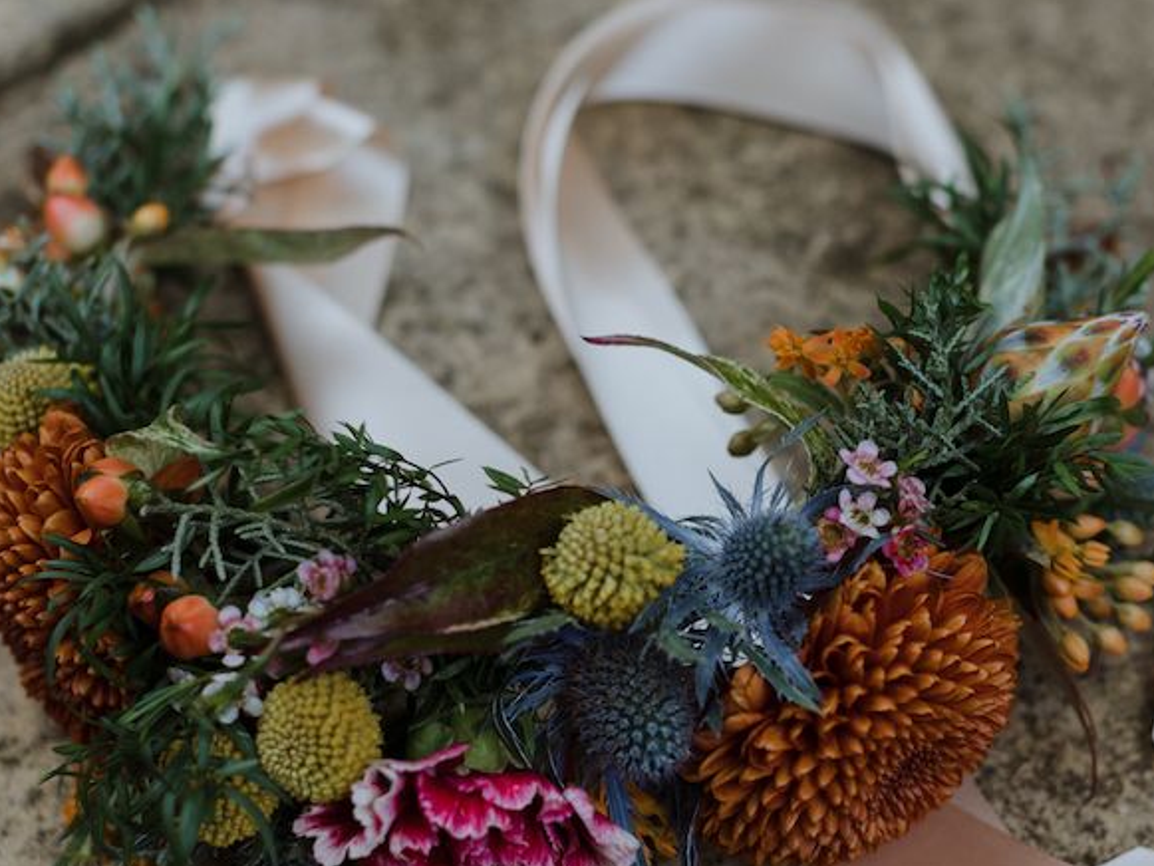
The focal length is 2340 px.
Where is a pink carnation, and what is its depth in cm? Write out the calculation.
Position in the image: (465, 841)
Edges: (294, 829), (636, 849)
Apparent size = sqrt((636 - 294)^2 + (849 - 829)^2) = 343 px
Real size ≈ 5.2 cm
Depth = focal length * real size / apparent size = 2340 * 5.2 / 343 = 35.5 cm
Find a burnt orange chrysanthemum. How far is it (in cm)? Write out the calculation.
Position in the image: (26, 549)
Edges: (26, 433), (74, 735)
Apparent size = sqrt((74 - 26)^2 + (735 - 433)^2) = 306 px
Real size ≈ 4.9 cm
Depth = focal length * real size / apparent size = 2340 * 4.9 / 306 = 37.5 cm
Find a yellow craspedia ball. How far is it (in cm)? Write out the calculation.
Position in the image: (610, 565)
Edges: (547, 590), (672, 541)
Apparent size = sqrt((672 - 547)^2 + (590 - 541)^2) = 134 px
Real size ≈ 2.1 cm
Depth = focal length * real size / apparent size = 2340 * 2.1 / 134 = 36.7 cm
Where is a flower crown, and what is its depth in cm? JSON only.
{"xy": [537, 608], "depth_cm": 36.6}
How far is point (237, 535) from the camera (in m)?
0.375
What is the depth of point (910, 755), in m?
0.369
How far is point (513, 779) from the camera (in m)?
0.356
